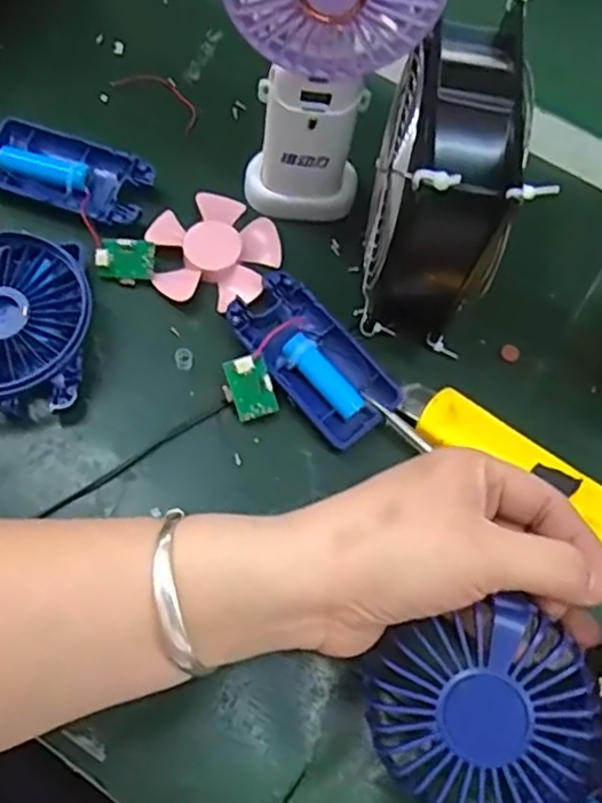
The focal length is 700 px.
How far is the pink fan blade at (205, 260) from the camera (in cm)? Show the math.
Edge pixels: (144, 238), (280, 238)
Real span ≈ 7.4 cm
Apparent span = 280 - 144 = 136 px
Distance = focal length × real span / apparent span = 700 × 7.4 / 136 = 38.1 cm
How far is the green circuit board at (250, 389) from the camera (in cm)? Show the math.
Edge pixels: (238, 358), (258, 418)
Real span ≈ 3.1 cm
Apparent span = √((258 - 238)² + (418 - 358)²) = 63 px
Distance = focal length × real span / apparent span = 700 × 3.1 / 63 = 34.4 cm
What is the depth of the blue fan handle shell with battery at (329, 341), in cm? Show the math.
Edge pixels: (236, 300), (359, 439)
Real span ≈ 9.4 cm
Apparent span = √((359 - 236)² + (439 - 300)²) = 186 px
Distance = focal length × real span / apparent span = 700 × 9.4 / 186 = 35.4 cm
